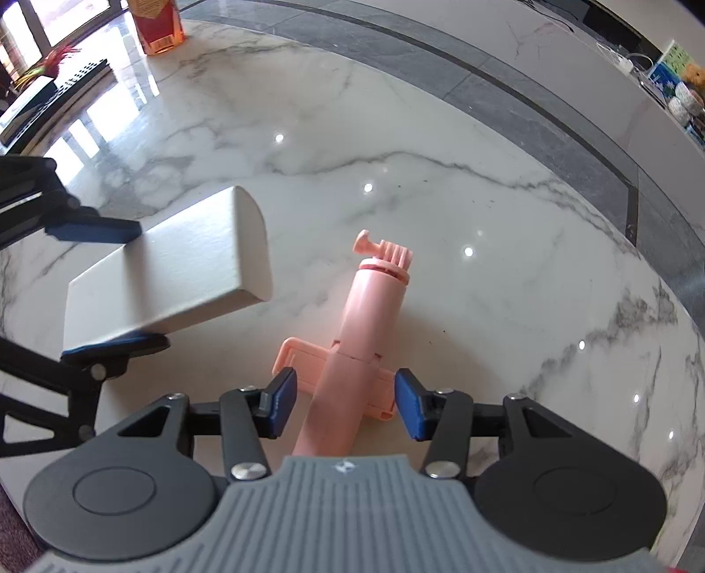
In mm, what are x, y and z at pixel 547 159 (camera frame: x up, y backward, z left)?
(433, -824, -605)

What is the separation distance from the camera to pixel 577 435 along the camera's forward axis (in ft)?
0.201

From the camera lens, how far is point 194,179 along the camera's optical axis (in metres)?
0.235

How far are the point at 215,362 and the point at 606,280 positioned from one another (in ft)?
1.035

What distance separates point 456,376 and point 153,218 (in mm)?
249

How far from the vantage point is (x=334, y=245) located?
0.216 metres

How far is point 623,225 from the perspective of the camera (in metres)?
0.776

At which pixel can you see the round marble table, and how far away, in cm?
(396, 146), 24.9 cm

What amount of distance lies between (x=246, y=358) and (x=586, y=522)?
7.32 inches

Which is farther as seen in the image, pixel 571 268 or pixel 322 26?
pixel 322 26

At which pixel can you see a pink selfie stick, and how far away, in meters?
[365,326], 0.147 meters

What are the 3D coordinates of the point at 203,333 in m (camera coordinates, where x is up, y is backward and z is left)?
(-0.021, -0.193, 0.094)

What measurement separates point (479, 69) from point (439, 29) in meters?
0.345

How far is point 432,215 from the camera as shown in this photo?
0.229m

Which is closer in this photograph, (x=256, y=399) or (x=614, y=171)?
(x=256, y=399)

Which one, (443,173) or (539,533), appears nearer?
(539,533)

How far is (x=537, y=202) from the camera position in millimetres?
244

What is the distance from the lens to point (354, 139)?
24.9 cm

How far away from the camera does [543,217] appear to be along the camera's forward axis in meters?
0.239
